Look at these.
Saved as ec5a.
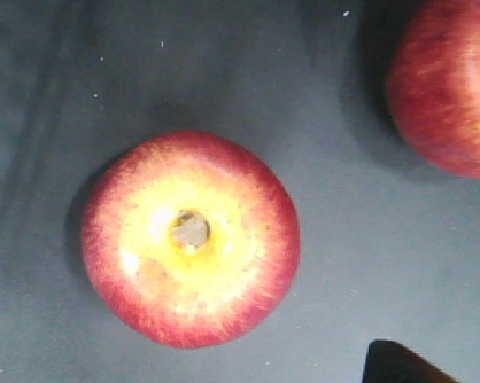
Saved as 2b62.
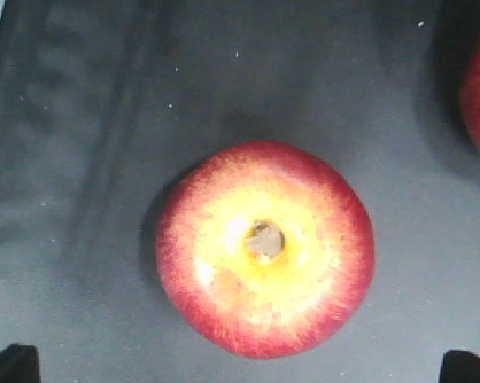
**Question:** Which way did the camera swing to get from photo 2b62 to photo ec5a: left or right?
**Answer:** Right.

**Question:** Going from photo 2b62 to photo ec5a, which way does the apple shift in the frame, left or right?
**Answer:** Left.

